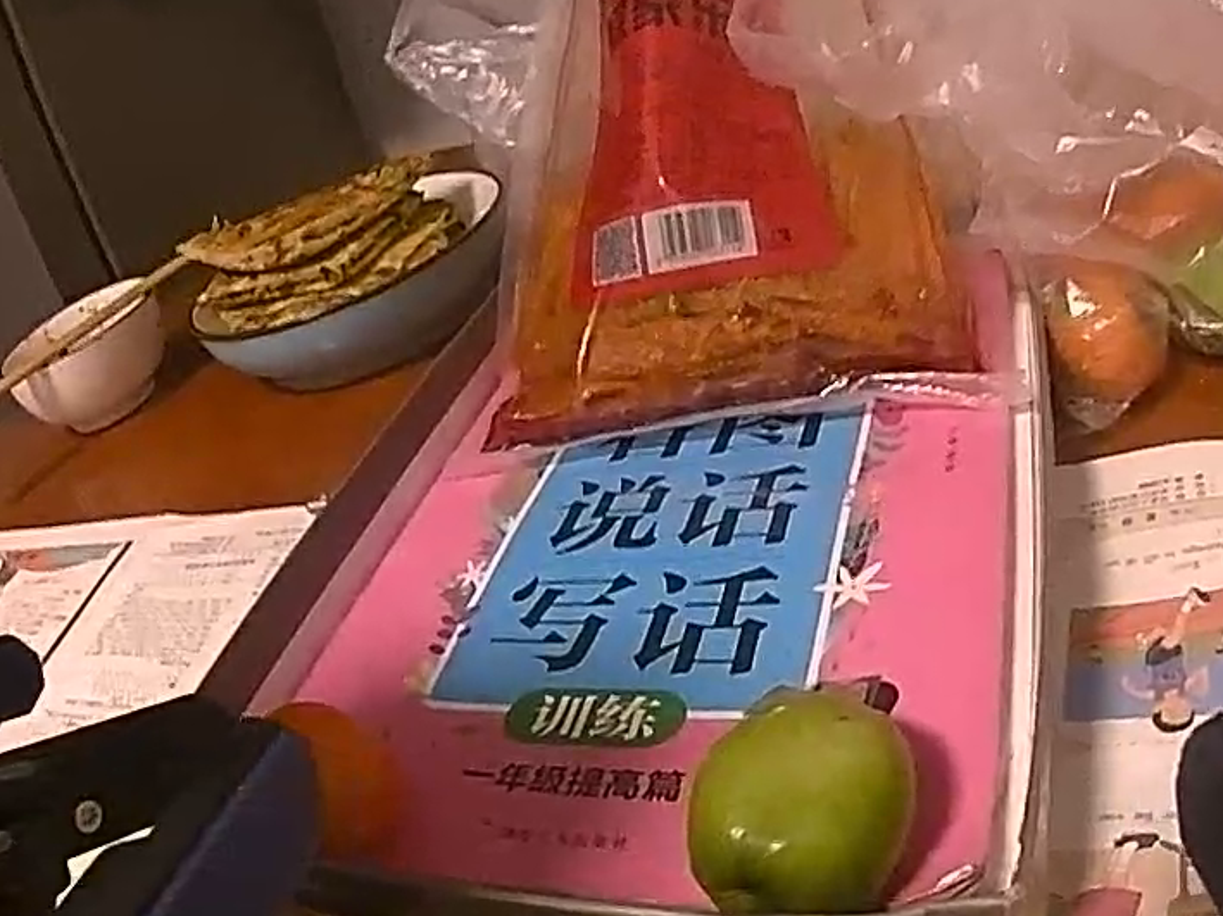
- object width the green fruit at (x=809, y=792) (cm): 4.5
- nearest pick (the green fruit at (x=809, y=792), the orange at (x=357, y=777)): green fruit
